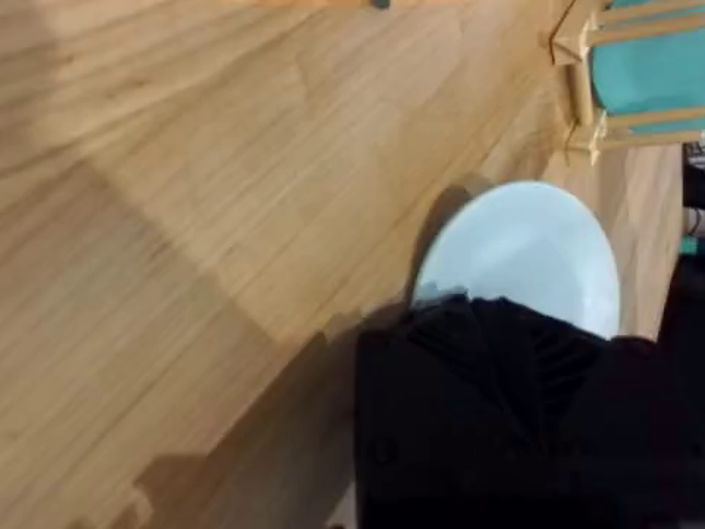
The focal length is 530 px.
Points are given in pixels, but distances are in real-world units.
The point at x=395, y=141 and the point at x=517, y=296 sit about 7.6 cm from each other.
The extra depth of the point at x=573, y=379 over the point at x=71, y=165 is 5.1 cm.
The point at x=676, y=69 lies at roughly 32.4 cm from the camera.
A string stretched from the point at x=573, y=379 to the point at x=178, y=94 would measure 12.4 cm.
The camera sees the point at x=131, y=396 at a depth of 11.0 cm.
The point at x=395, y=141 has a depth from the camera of 18.3 cm.
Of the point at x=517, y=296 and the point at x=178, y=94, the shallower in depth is the point at x=178, y=94.
